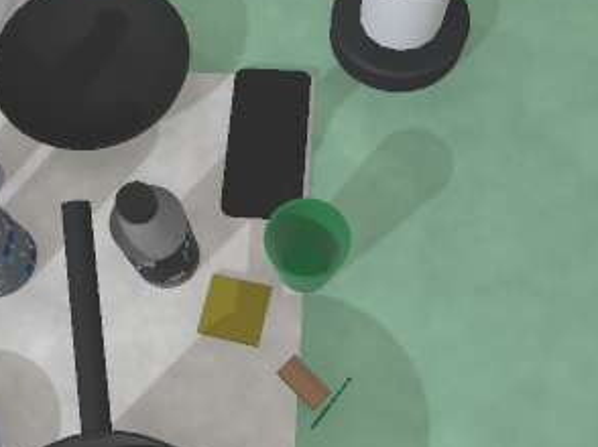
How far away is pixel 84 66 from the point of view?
0.70 meters

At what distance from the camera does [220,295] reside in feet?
2.02

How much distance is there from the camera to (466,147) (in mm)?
678

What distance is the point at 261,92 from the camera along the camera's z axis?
68.6 centimetres

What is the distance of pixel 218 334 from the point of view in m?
0.60

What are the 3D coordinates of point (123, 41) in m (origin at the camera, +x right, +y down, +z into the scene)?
(-0.184, -0.190, 0.708)

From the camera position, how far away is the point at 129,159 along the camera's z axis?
0.67m

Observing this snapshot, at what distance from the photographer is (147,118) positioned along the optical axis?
0.66m

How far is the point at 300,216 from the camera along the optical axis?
0.59 m

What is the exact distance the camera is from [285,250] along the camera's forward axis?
63.0 centimetres
